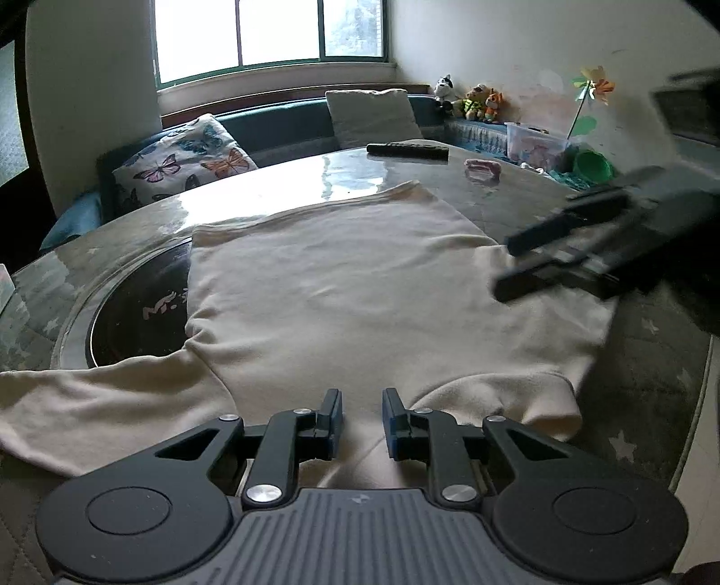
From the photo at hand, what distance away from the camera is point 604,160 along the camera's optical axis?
1.327m

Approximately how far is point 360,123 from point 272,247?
1.819m

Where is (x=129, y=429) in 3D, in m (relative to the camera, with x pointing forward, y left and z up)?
(0.157, 0.141, -0.068)

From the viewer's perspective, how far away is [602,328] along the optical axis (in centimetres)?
20.9

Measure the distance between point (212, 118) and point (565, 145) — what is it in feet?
6.096

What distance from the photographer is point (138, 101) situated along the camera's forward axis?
47.69 inches

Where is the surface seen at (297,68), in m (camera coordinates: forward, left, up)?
(2.044, 0.511, 1.941)

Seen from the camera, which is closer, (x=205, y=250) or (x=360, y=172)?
(x=205, y=250)

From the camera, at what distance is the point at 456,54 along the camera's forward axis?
6.114 ft

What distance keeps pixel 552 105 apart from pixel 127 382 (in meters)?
2.300

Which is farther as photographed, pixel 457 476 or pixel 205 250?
pixel 205 250

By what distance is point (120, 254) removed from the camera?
13.31 inches

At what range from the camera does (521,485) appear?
0.192ft

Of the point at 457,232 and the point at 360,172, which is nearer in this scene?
the point at 457,232

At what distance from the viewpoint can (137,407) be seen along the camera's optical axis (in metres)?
0.167

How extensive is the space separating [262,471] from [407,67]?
125.63 inches

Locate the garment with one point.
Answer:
(555, 319)

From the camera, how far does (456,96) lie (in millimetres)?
2053

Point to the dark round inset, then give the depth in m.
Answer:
(135, 310), 0.254 m
